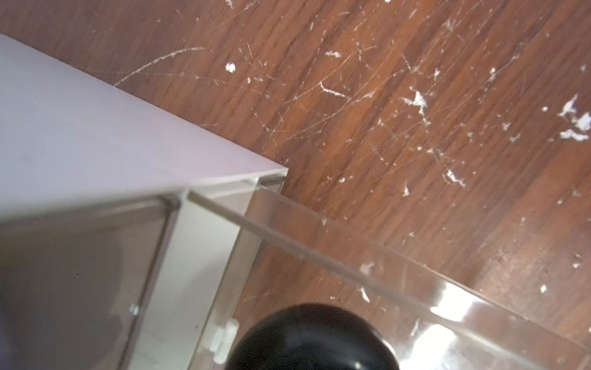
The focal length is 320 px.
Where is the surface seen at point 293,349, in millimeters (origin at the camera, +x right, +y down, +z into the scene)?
(0, 37, 76)

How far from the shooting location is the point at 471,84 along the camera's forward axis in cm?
14.4

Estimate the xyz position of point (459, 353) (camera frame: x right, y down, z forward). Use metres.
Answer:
(0.082, 0.078, 0.155)

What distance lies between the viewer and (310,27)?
0.504ft

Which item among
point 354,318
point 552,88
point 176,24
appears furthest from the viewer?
point 176,24

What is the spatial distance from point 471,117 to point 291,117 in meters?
0.084

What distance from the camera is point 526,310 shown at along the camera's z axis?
0.486ft

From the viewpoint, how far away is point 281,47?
0.515 feet

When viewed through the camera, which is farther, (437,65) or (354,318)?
(437,65)

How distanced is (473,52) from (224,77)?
0.117m

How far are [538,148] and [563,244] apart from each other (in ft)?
0.144

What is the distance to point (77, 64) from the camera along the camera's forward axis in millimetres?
175

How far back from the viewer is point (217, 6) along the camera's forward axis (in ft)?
0.526

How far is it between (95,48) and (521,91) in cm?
20.9

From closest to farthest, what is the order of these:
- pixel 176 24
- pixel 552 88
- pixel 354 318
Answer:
pixel 354 318, pixel 552 88, pixel 176 24

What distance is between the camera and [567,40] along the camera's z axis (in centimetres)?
13.6

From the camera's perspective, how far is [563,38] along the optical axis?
0.446 feet

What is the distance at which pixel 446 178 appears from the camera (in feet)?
0.489

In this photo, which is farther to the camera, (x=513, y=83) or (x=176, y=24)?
(x=176, y=24)

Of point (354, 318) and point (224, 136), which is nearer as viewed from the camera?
point (354, 318)

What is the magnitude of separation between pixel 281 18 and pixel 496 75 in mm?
102

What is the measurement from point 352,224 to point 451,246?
0.048 metres

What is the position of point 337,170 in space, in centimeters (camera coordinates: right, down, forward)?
(2.1, -0.6, 15.8)
